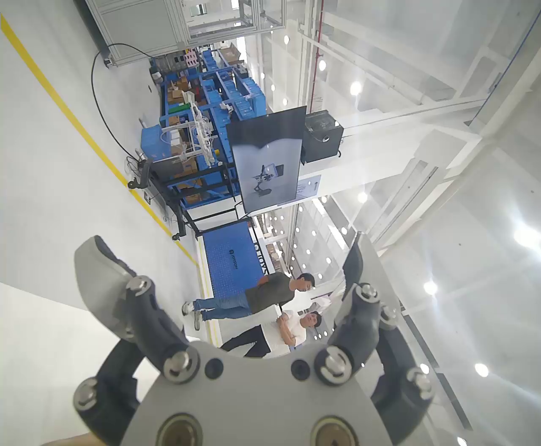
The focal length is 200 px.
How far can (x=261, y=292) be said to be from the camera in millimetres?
2412

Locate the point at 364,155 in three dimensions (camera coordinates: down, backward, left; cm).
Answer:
(-110.9, -311.5, -165.4)

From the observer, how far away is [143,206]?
2059mm

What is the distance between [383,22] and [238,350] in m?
5.65

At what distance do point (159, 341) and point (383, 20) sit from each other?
5.12 m

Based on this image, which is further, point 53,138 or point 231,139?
point 231,139

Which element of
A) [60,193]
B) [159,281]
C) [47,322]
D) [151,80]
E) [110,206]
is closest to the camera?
[47,322]

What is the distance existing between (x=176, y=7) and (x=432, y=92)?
3.86 meters

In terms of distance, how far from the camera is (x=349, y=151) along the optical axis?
311.3 cm

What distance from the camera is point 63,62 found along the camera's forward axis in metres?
1.35

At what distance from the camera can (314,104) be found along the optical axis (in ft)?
16.42

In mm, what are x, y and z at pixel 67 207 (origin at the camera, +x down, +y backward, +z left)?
(-109, -1105, 1094)

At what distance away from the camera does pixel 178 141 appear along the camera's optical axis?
2662 mm

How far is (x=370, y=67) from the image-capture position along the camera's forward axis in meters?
3.63

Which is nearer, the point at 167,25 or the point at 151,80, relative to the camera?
the point at 167,25

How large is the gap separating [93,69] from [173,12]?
111.5 cm

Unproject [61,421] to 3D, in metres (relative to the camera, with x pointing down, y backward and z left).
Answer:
(0.237, -0.208, 0.240)

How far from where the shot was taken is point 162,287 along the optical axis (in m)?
1.93

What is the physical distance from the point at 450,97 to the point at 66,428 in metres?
4.74

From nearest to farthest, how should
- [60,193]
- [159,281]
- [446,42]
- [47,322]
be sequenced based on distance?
[47,322]
[60,193]
[159,281]
[446,42]

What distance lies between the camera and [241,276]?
3.33 m

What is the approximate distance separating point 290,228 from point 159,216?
4623 mm

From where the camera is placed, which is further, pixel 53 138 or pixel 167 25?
pixel 167 25
